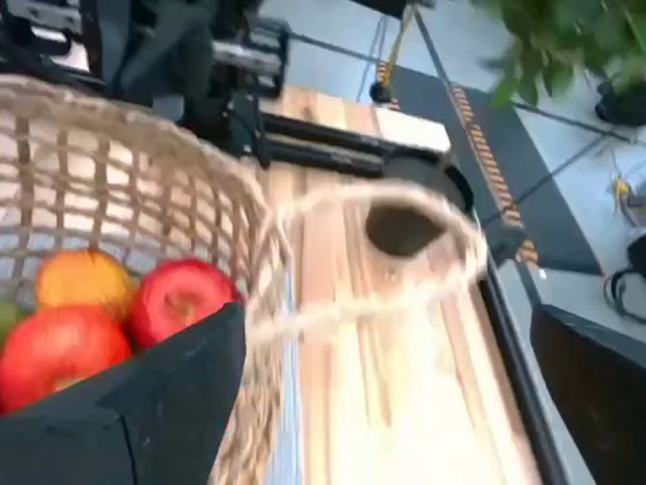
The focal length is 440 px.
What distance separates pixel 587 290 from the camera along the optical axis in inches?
76.19

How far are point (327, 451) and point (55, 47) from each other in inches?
14.92

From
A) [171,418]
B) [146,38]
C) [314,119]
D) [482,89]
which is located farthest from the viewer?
[482,89]

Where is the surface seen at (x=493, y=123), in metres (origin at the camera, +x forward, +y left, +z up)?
(2.651, -1.067, 0.745)

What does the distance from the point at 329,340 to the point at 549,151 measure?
2.76 meters

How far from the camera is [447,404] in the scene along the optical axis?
440 mm

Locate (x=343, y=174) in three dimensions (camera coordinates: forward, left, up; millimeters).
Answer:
(613, -30, 95)

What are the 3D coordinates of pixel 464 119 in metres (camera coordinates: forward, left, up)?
(2.550, -0.852, 0.736)

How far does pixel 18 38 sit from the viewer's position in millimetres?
313

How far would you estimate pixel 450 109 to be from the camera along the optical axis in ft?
8.43

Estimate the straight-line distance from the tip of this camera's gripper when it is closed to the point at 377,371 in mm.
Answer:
353

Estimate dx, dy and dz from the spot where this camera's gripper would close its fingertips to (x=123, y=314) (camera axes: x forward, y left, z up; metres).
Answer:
(0.207, 0.158, -0.031)

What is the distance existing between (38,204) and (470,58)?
3.36 m

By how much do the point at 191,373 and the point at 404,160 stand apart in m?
0.48

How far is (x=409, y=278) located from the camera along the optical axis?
0.53 meters

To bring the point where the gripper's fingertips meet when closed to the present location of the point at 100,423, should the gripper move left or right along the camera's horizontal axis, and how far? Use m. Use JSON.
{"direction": "left", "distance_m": 0.046}

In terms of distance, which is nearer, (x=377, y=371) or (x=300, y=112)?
(x=377, y=371)

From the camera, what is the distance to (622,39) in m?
0.29

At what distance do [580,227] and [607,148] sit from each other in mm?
1194

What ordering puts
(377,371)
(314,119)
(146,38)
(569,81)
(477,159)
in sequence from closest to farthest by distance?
(146,38) → (569,81) → (377,371) → (314,119) → (477,159)

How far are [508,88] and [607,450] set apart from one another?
364 millimetres

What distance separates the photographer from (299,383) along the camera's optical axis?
1.340ft

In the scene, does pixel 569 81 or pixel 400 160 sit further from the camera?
pixel 400 160

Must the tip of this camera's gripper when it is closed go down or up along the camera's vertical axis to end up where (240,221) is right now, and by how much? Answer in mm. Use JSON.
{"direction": "up", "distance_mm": 34}

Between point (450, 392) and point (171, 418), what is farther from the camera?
point (450, 392)

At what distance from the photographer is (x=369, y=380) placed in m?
0.43

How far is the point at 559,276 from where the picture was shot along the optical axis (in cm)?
192.5
